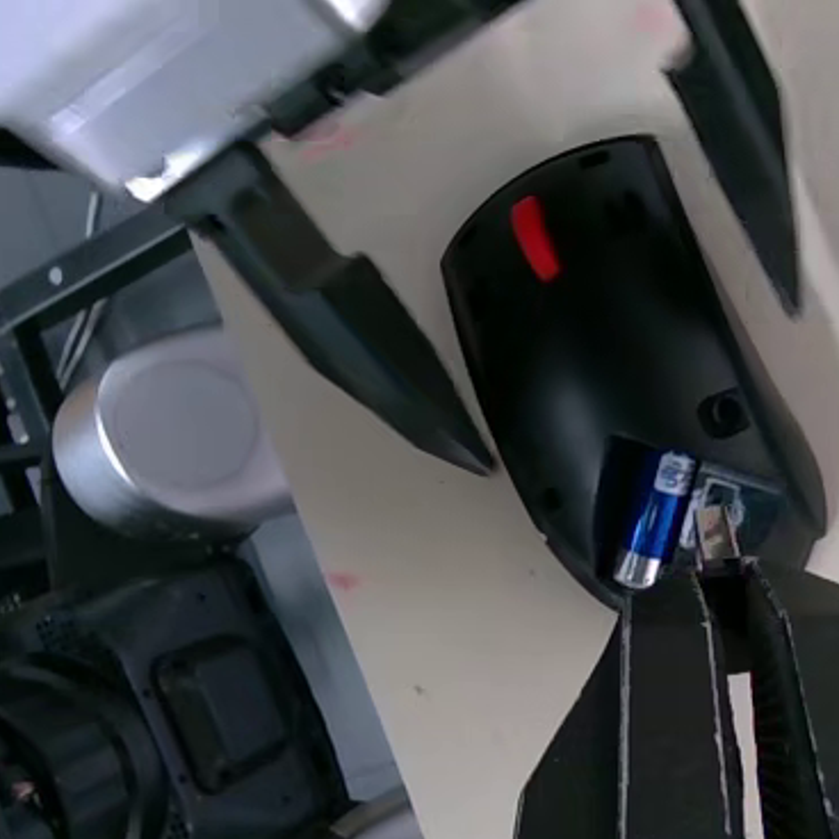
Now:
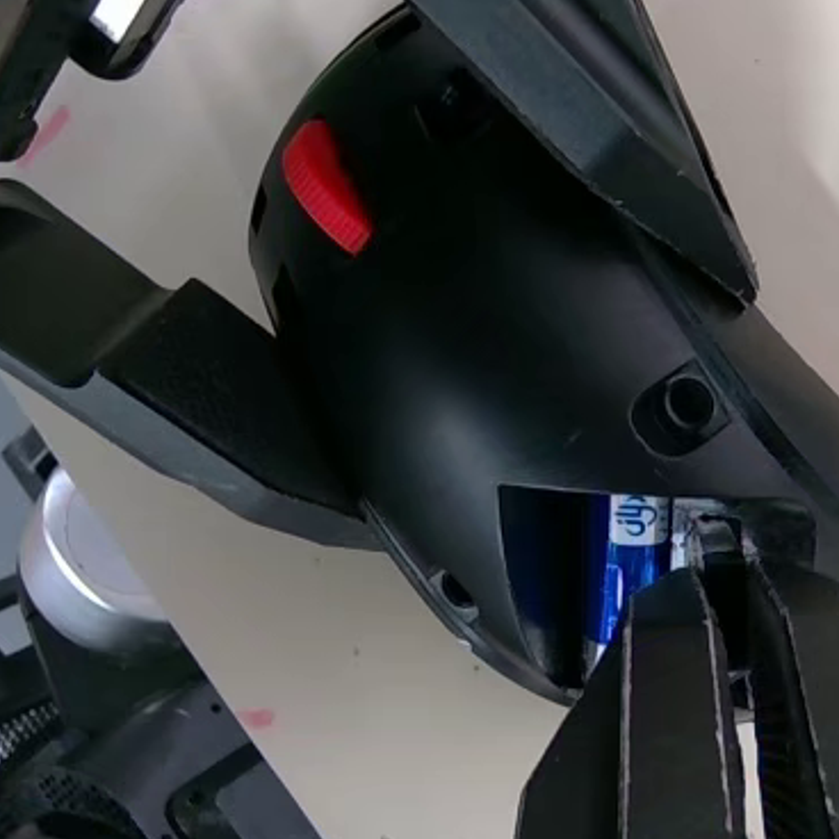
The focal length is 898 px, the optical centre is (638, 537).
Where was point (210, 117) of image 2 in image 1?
[467, 156]
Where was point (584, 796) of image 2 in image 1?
on the gripper
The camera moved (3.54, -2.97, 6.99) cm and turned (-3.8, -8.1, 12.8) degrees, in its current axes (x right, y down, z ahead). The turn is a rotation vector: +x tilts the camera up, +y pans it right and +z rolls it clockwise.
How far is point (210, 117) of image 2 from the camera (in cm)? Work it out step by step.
Same point in image 1: (467, 156)
Lens distortion: small
Without the rotation = (467, 156) rotated by (3.8, 8.1, -12.8) degrees = (505, 128)
Shift in x = 505 - 210 = 295 px
Pixels from centre = 505 - 638 = -133 px
Depth = (focal length · move right - pixels from centre · move ahead) / shift = (898 · 3.54 - (-133) · 6.99) / 295 = (3178.92 - (-929.67)) / 295 = 4108.59 / 295 = 13.9 cm
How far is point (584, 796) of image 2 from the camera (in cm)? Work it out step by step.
Same point in image 1: it moves with the camera, so can't triangulate
Depth ≈ 6.5 cm
